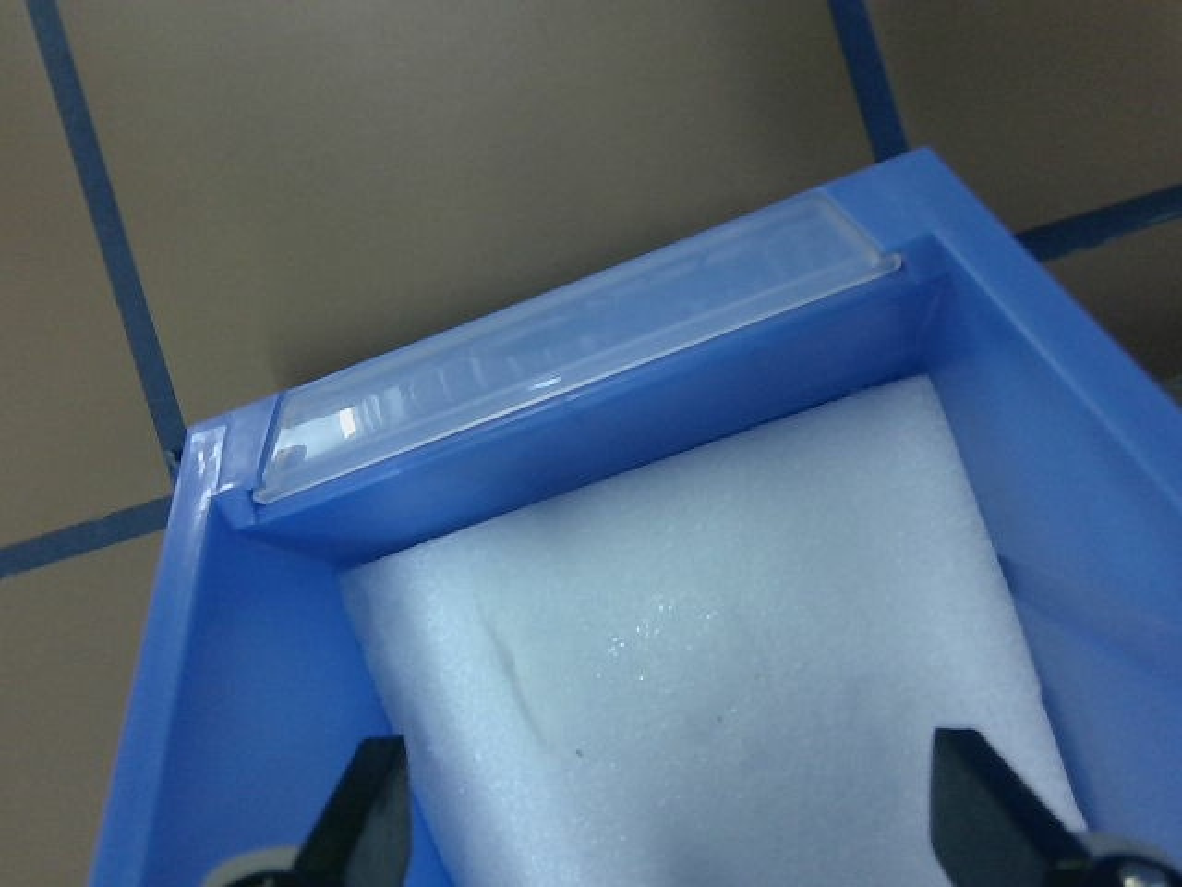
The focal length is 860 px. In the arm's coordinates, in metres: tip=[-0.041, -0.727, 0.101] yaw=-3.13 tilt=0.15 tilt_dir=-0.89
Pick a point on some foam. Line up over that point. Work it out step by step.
Foam: at (678, 673)
Going straight down, the gripper lands at: (668, 655)
Gap right in the image: about 0.003 m
Gap up in the image: about -0.005 m
Image right, in the arm's axes = (cos(yaw), sin(yaw)) = (cos(-3.13), sin(-3.13)) = (-1.000, -0.012)
Image up, in the arm's axes = (-sin(yaw), cos(yaw)) = (0.012, -1.000)
Move = gap right * image right + gap up * image up = 0.003 * (-1.000, -0.012) + (-0.005) * (0.012, -1.000) = (-0.003, 0.005) m
New position = tip + move = (-0.041, -0.727) + (-0.003, 0.005) = (-0.044, -0.722) m
Length of the move = sqrt((-0.003)^2 + 0.005^2) = 0.006 m
Lined up before moving (within 0.02 m)? 0.006 < 0.02, so yes
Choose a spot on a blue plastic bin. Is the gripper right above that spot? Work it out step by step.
Blue plastic bin: at (255, 703)
Going straight down, the gripper lands at: (668, 655)
Gap right in the image: about -0.094 m
Gap up in the image: about 0.001 m
Image right, in the arm's axes = (cos(yaw), sin(yaw)) = (cos(-3.13), sin(-3.13)) = (-1.000, -0.012)
Image up, in the arm's axes = (-sin(yaw), cos(yaw)) = (0.012, -1.000)
Move = gap right * image right + gap up * image up = -0.094 * (-1.000, -0.012) + 0.001 * (0.012, -1.000) = (0.094, 0.000) m
New position = tip + move = (-0.041, -0.727) + (0.094, 0.000) = (0.053, -0.727) m
Length of the move = sqrt(0.094^2 + 0.000^2) = 0.094 m
Lined up (within 0.02 m)? 0.094 >= 0.02, so no
